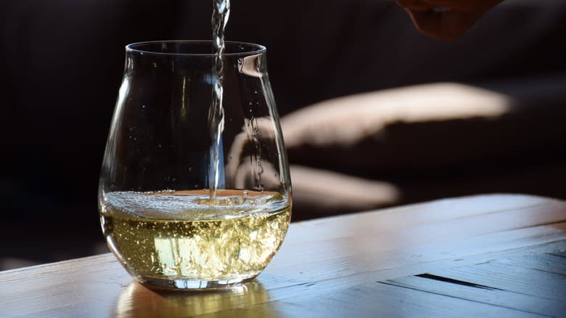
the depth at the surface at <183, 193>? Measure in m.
0.615

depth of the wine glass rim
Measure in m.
0.652

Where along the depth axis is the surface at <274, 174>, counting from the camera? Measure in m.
0.638

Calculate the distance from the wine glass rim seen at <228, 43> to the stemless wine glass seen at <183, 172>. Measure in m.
0.076

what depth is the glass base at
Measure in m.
0.625

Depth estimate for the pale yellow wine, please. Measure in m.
0.606

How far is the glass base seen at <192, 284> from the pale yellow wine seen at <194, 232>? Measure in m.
0.032

